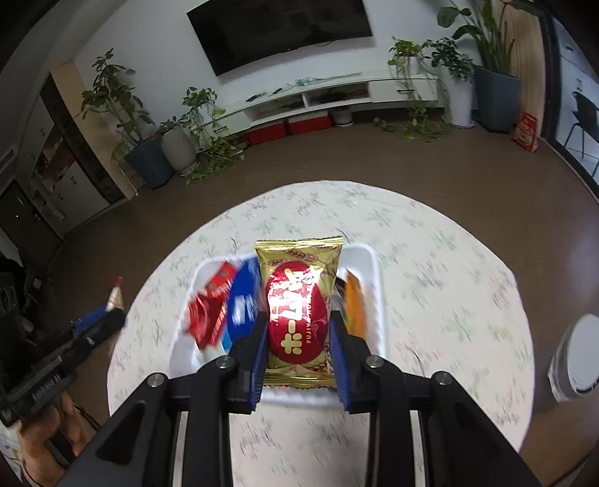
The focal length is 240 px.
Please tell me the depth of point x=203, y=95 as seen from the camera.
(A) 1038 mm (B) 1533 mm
(B) 1533 mm
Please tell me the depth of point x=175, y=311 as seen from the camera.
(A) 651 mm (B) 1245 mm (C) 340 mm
(C) 340 mm
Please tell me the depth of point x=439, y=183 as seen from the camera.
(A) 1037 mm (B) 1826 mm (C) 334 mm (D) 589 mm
(A) 1037 mm
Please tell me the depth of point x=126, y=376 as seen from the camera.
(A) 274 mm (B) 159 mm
(A) 274 mm
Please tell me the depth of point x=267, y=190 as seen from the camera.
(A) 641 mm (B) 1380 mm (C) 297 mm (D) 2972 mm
(B) 1380 mm
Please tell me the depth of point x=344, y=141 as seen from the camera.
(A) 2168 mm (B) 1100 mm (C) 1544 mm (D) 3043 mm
(C) 1544 mm
